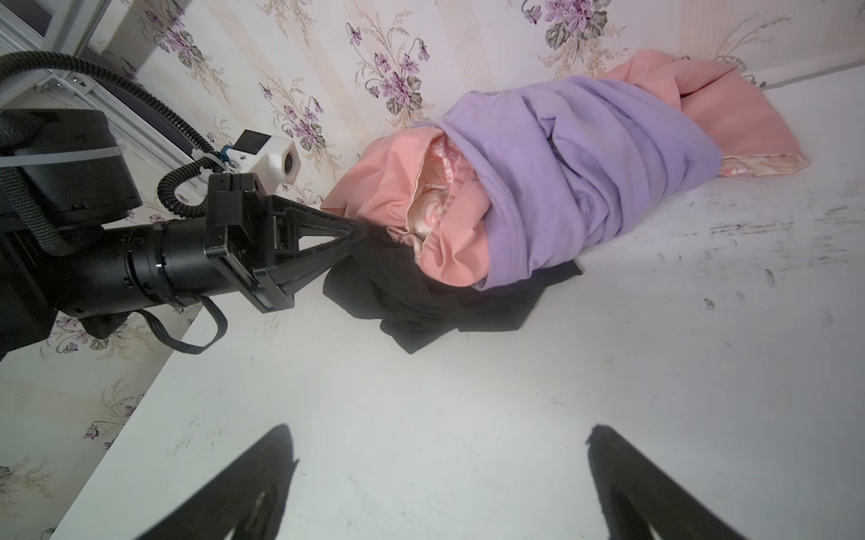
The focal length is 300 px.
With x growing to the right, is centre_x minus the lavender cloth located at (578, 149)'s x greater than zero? No.
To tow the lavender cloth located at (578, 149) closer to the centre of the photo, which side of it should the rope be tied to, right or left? Left.
